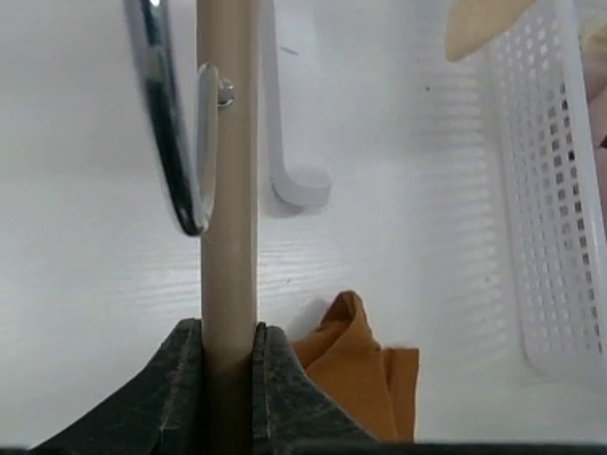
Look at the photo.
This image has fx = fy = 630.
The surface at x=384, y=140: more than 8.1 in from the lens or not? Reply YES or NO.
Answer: YES.
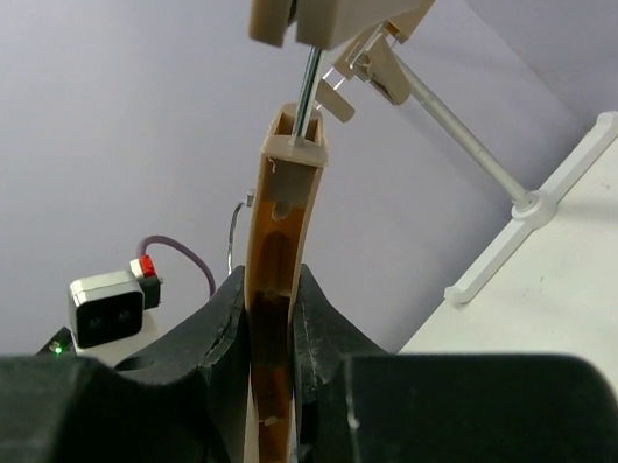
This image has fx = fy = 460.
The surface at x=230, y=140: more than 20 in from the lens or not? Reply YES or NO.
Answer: YES.
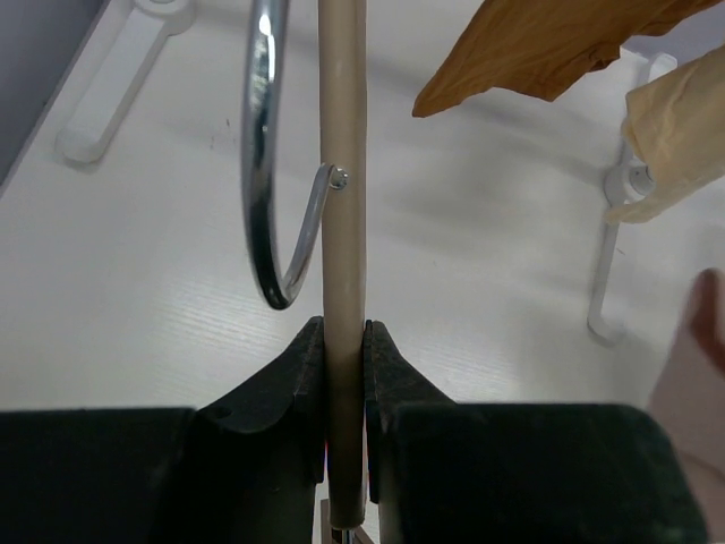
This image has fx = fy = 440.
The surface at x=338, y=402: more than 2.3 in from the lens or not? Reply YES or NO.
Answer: YES.
